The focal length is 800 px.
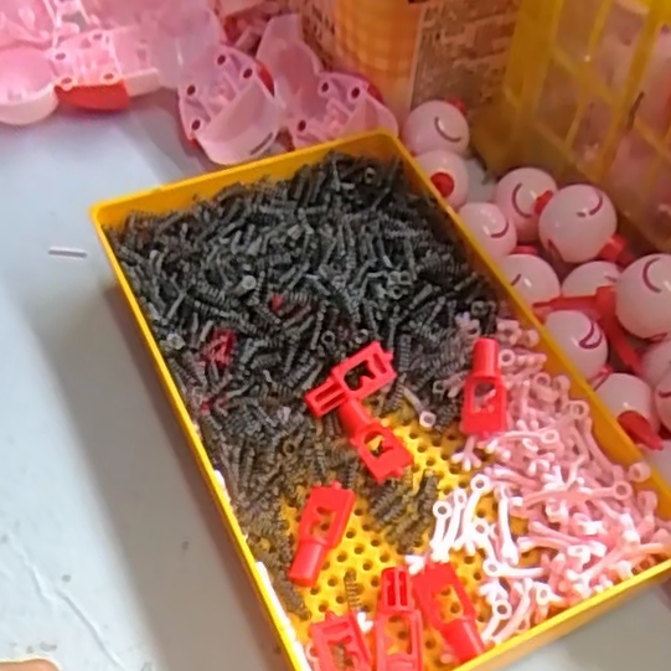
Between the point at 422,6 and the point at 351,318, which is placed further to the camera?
the point at 422,6

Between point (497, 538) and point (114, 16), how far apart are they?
0.387m

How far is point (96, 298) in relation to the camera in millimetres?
381

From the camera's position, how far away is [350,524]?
0.297 metres

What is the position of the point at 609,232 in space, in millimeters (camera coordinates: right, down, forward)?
(125, -46, 365)

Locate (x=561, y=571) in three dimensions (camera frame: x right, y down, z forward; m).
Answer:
(0.080, 0.083, 0.272)

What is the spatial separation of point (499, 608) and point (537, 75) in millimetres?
262

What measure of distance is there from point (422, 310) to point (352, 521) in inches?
3.74

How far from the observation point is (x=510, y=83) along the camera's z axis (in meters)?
0.428

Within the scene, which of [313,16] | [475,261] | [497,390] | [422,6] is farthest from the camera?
[313,16]

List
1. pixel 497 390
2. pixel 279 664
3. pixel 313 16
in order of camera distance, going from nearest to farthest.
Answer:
1. pixel 279 664
2. pixel 497 390
3. pixel 313 16

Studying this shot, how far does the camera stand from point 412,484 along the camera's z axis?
1.007ft

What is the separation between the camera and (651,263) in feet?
1.075

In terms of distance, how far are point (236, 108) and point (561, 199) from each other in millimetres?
176

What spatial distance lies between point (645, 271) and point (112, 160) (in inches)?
11.10

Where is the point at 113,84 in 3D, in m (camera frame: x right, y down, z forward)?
(-0.114, -0.129, 0.441)

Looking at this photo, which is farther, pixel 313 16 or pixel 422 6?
pixel 313 16

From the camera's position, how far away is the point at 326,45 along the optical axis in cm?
45.9

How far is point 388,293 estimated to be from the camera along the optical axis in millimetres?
341

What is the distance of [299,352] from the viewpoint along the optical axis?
33.1 centimetres

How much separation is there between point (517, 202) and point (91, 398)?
0.715 feet

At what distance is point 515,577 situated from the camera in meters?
0.279
